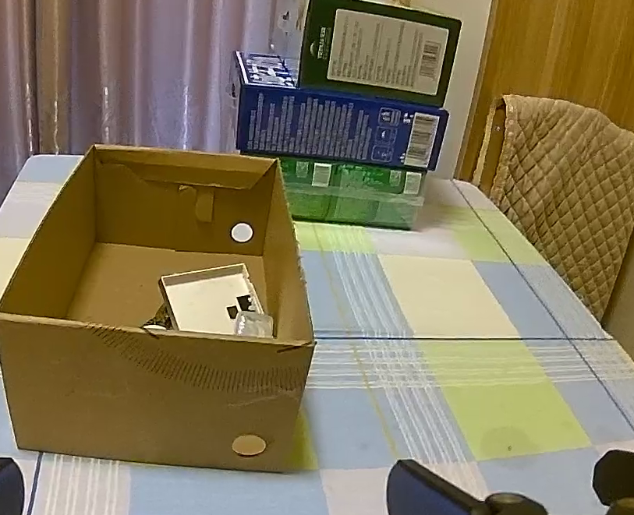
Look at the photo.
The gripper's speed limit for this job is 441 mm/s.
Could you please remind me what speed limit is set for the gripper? 441 mm/s
How far is the shallow white tray located at (213, 301) from where the picture was taken in millimetres? Just the number. 512
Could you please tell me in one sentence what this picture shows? An open brown cardboard box with a few small items inside sits on a table covered with a checked cloth, with more boxes stacked behind it.
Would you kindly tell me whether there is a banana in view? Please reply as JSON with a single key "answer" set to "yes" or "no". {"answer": "no"}
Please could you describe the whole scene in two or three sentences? A table with a plaid cloth in blue, green and white holds an open brown cardboard box containing a shallow white tray and some small items. Behind it is a stack of green and blue packages, with a light purple curtain in the background. A chair with a quilted beige cover stands on the right, and dark gripper parts show along the bottom edge.
Now find how far the open cardboard box located at (143, 398) is from point (152, 74). Report lengths in millimetres. Just the number. 1456
For the log: distance between the shallow white tray located at (213, 301) and the checked tablecloth located at (439, 297) in millimetres? Just the number. 311
How far from the camera would you say the checked tablecloth located at (439, 297) is in millimetres? Just the number. 706
